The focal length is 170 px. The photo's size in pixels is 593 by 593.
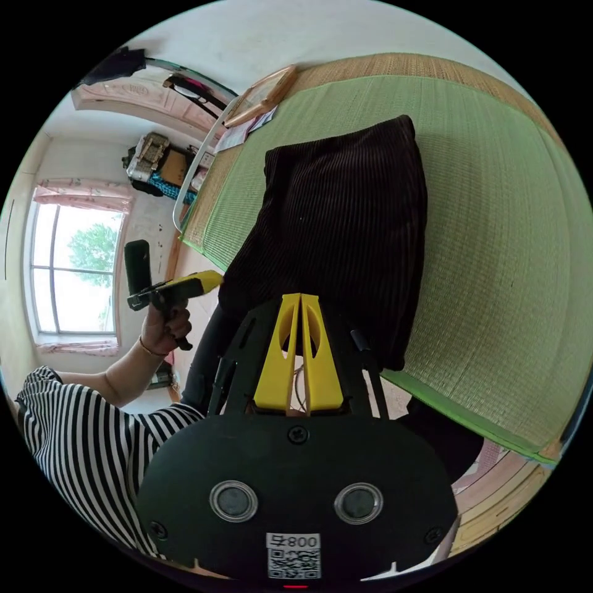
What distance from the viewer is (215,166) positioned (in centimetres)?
97.9

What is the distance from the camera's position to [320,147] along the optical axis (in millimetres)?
364

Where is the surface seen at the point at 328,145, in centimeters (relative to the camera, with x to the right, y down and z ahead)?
(7.6, -41.9, 35.2)

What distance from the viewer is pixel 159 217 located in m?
3.040

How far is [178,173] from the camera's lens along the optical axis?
2.260 metres

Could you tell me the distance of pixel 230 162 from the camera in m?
0.844

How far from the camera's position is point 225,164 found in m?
0.879

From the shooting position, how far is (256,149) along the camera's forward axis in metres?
0.680

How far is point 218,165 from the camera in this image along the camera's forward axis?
952mm

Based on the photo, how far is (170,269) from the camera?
3.808 metres
